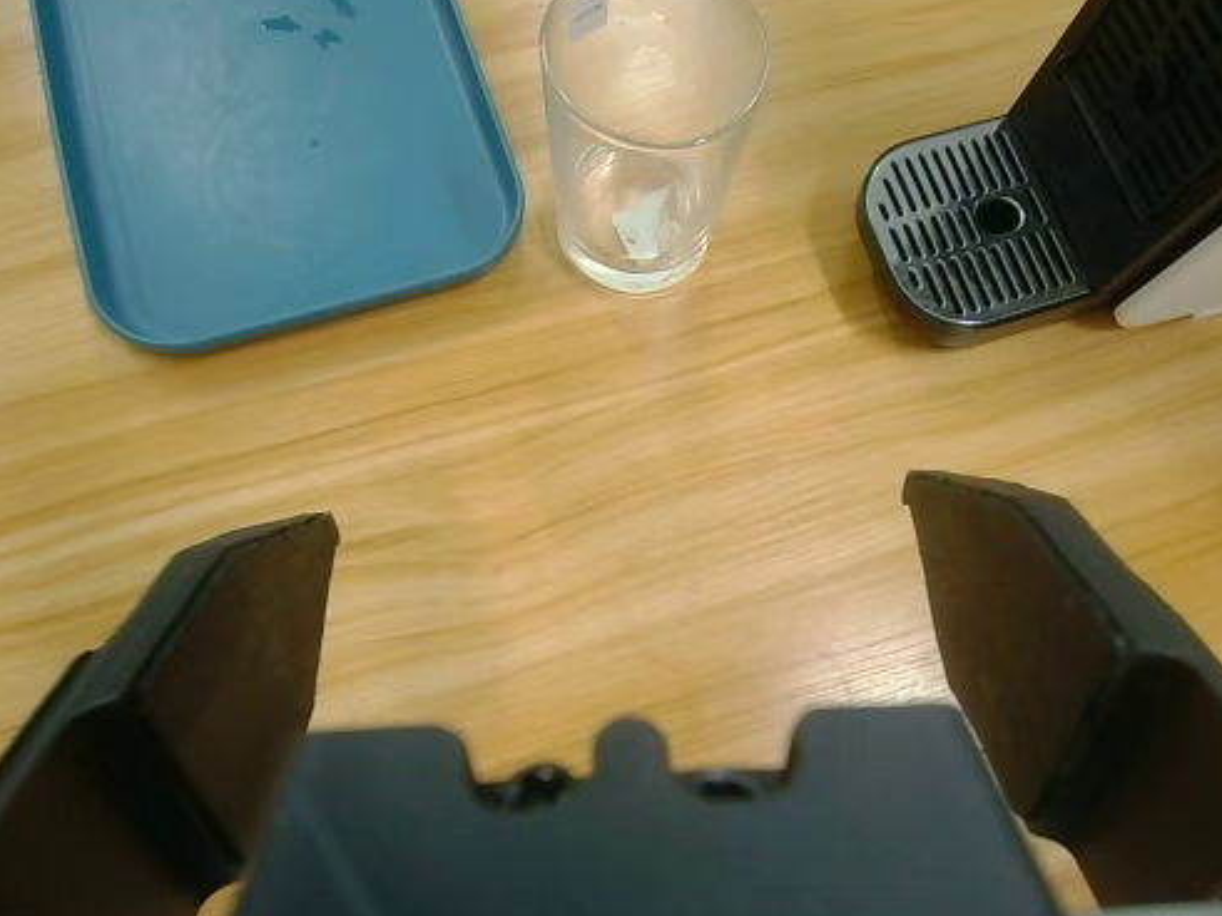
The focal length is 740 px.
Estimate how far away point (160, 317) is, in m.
0.28
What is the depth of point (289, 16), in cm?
31.6
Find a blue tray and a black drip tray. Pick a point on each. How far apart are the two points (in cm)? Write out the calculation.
Blue tray: pixel (284, 148), depth ≈ 30.3 cm
Black drip tray: pixel (954, 212), depth ≈ 29.0 cm
Gap in the image plane ≈ 27.1 cm
Depth gap = 30.3 - 29.0 = 1.3 cm
Total distance = √(gap in the image plane² + depth gap²) = √(27.1² + 1.3²) = 27.1 cm
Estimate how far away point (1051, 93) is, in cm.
27.5
